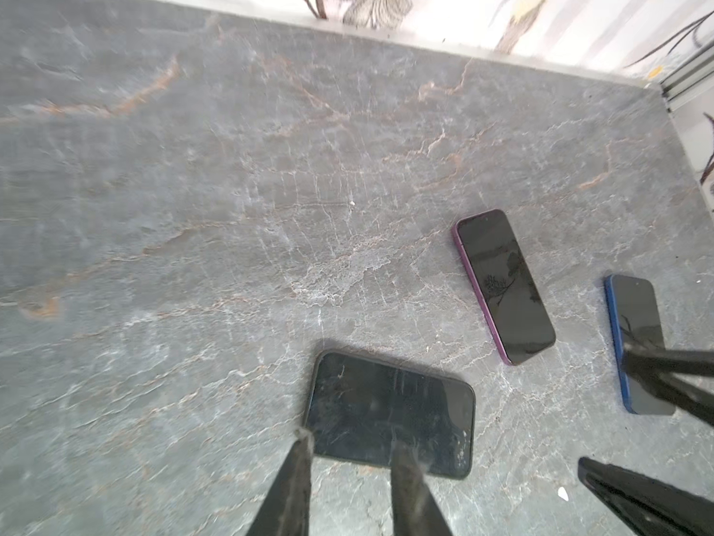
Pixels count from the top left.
### How far are the point at <83, 146> and the point at <435, 531> from each other in inches? Tell me briefly.
About 12.9in, straight-line.

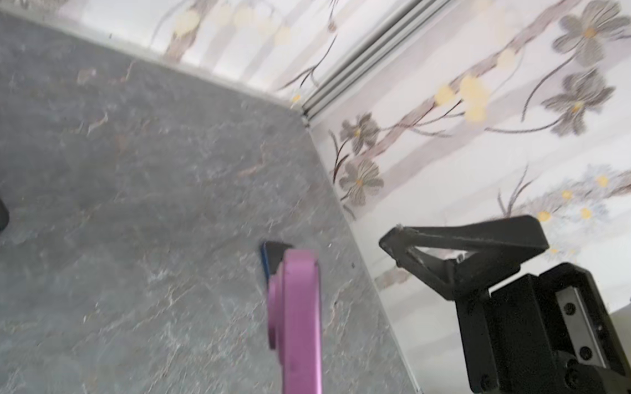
### How far are the point at <442, 193> and the point at <624, 379> from each other in inches? Tell me briefly.
About 25.1in, straight-line.

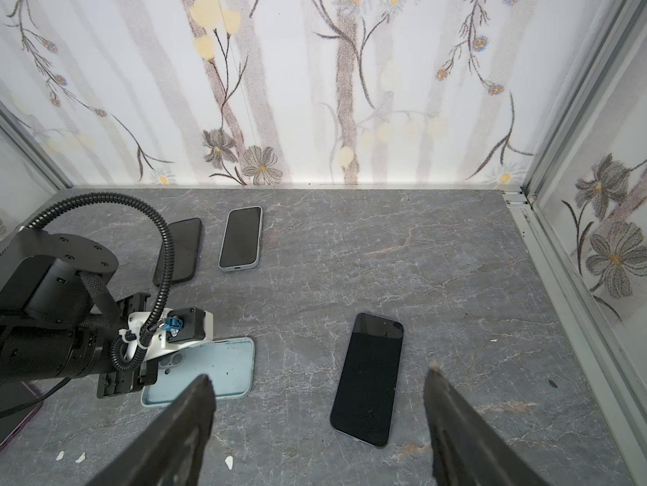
### How far are the point at <271, 75> and the point at <623, 446> from each other in inches? Tell me briefly.
About 27.3in, straight-line.

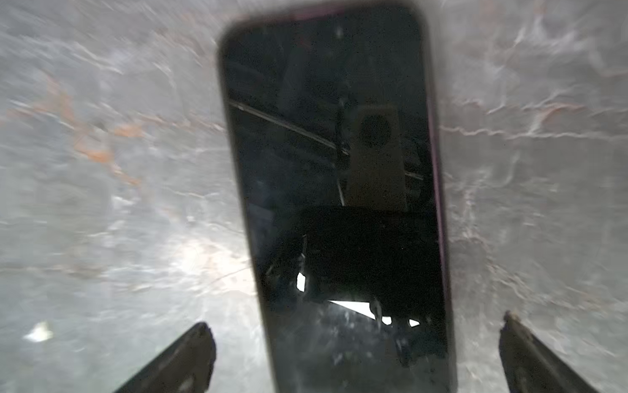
### How far are the point at <381, 368> and the point at <286, 154> from each other in inches? Tell me briefly.
About 3.8in, straight-line.

